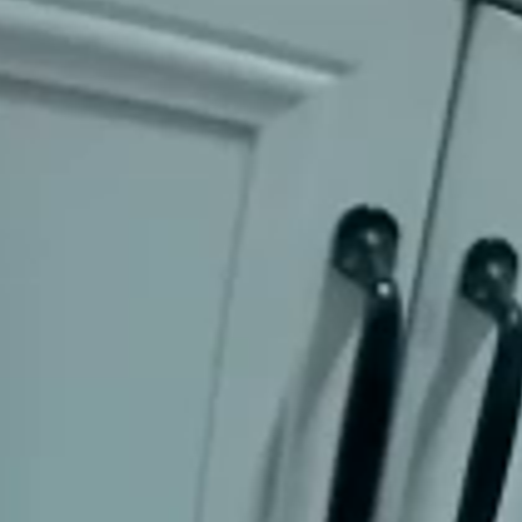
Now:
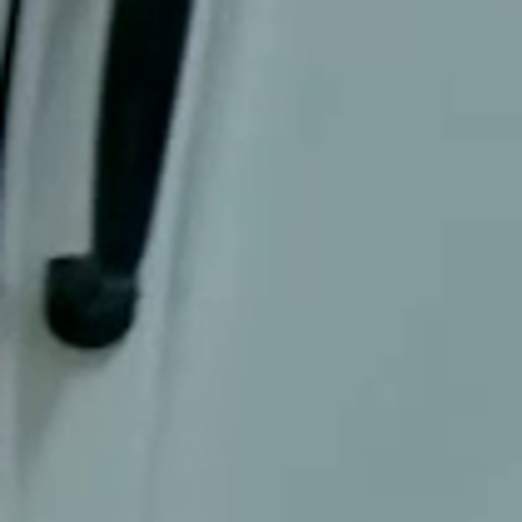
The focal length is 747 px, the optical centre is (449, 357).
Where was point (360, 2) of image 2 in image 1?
out of view
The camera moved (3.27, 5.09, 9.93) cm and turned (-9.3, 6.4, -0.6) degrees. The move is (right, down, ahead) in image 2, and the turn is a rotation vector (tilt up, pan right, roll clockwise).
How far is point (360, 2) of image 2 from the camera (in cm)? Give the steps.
Match in image 1: out of view, so can't triangulate
Estimated depth ≈ 14.3 cm
